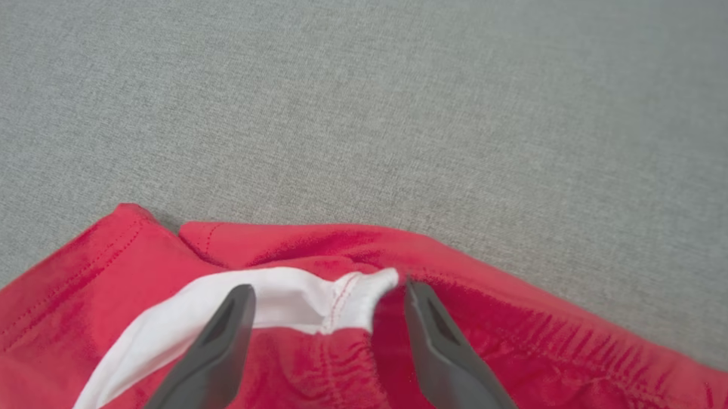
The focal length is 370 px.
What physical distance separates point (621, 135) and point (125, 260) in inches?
8.01

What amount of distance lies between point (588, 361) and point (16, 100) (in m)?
0.314

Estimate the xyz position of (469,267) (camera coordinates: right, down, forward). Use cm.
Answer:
(3.4, 2.1, 12.4)

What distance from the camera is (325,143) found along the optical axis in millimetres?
169

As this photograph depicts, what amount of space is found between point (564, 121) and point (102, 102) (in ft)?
0.739

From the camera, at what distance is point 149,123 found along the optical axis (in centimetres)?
18.7

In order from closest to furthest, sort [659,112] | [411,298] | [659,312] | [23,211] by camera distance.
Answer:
[411,298]
[659,312]
[659,112]
[23,211]

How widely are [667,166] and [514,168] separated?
2.11 inches

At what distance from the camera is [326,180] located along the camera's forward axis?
0.533ft

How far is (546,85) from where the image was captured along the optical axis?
16.8cm

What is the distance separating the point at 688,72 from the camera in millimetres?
164

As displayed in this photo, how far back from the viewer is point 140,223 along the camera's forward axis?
0.150m

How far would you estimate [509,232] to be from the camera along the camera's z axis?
0.146m

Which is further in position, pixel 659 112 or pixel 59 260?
pixel 659 112

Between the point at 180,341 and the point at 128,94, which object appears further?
the point at 128,94

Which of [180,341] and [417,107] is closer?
[180,341]

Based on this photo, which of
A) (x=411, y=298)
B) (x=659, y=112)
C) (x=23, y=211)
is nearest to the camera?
(x=411, y=298)

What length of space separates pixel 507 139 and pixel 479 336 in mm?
82

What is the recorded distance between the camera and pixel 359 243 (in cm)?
13.8

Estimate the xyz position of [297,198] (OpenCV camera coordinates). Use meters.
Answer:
(-0.029, -0.002, 0.161)

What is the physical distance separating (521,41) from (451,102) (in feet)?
0.137

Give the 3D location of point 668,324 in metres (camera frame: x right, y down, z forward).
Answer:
(0.103, 0.041, 0.129)

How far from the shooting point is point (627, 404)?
0.350 feet
